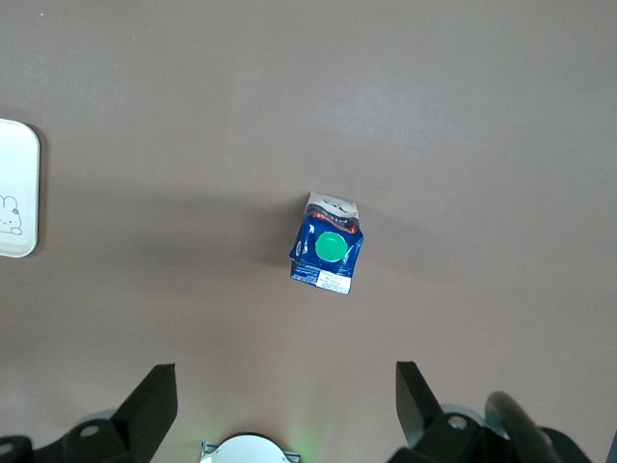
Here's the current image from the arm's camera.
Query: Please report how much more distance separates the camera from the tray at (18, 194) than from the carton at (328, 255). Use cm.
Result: 18.7
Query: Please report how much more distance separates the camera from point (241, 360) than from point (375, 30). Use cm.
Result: 11.4
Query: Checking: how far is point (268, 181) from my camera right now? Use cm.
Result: 59.7
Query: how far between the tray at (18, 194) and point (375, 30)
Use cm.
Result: 61.8
